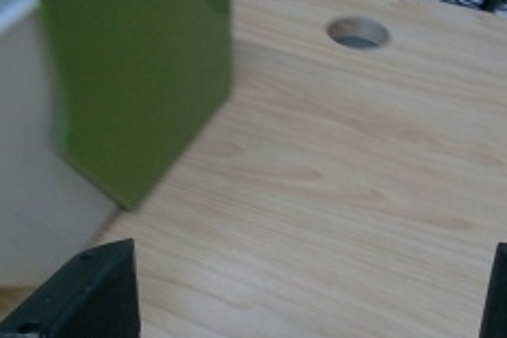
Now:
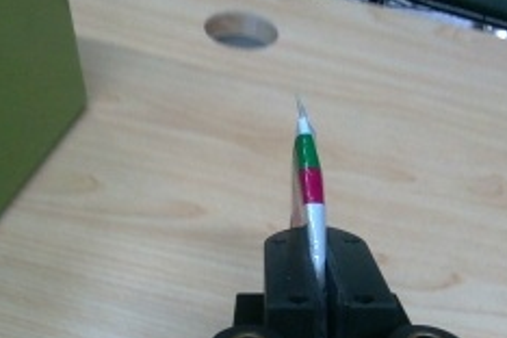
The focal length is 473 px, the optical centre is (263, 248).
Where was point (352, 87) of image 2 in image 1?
[453, 84]
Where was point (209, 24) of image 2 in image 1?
[329, 27]
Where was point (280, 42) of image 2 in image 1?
[392, 43]
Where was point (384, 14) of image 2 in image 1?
[491, 19]
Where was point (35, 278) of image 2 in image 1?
[194, 212]
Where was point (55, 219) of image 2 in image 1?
[208, 173]
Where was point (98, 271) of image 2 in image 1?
[239, 212]
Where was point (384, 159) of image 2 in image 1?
[477, 146]
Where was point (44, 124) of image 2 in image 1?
[204, 101]
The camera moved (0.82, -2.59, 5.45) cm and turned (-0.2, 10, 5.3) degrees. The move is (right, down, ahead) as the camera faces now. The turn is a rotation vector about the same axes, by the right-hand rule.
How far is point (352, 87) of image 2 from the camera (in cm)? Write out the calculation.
Match in image 1: (453, 84)
Lens distortion: small
With the camera's turn undone = (453, 84) rotated by (0.2, -10, -5.3) degrees = (348, 78)
Disparity in y = 78 - 87 = -9 px, too small to triangulate
Depth by eye ≈ 28.8 cm
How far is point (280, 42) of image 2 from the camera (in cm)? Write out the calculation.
Match in image 1: (392, 43)
Lens distortion: small
With the camera's turn undone = (392, 43) rotated by (0.2, -10, -5.3) degrees = (288, 40)
Disparity in x = 288 - 280 = 8 px, too small to triangulate
Depth by eye ≈ 31.0 cm
